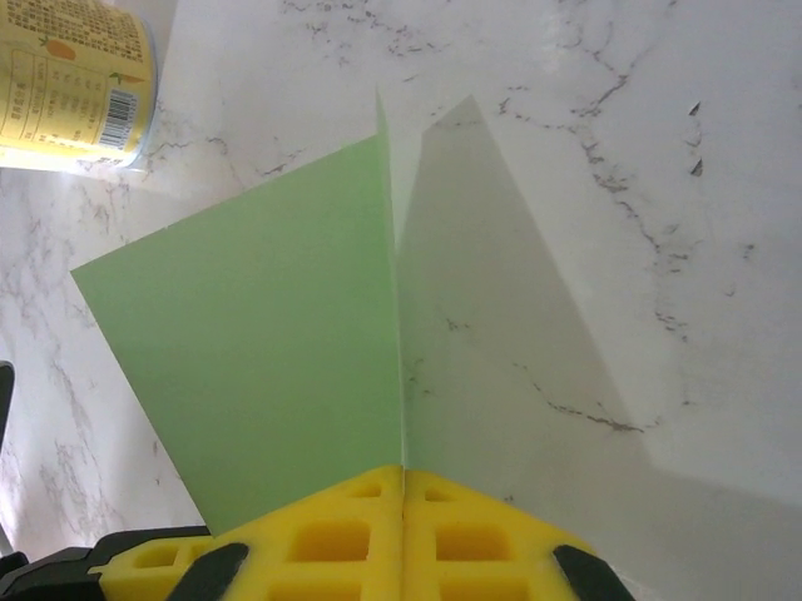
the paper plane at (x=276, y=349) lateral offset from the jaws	0.032 m left
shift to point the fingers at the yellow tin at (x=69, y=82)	0.141 m left, 0.071 m up
